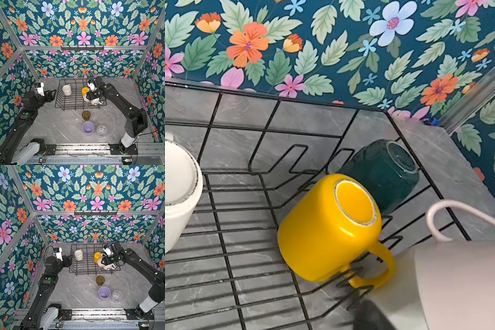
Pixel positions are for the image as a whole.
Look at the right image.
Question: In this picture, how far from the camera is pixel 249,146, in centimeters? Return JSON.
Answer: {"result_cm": 54.3}

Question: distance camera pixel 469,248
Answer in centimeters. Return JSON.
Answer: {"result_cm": 32.7}

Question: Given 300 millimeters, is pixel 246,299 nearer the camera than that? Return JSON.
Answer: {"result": false}

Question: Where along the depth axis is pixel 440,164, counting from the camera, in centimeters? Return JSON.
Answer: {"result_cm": 85.2}

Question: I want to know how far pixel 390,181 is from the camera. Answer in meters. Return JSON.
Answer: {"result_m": 0.470}

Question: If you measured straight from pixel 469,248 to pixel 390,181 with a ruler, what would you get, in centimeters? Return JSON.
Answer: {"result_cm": 15.3}

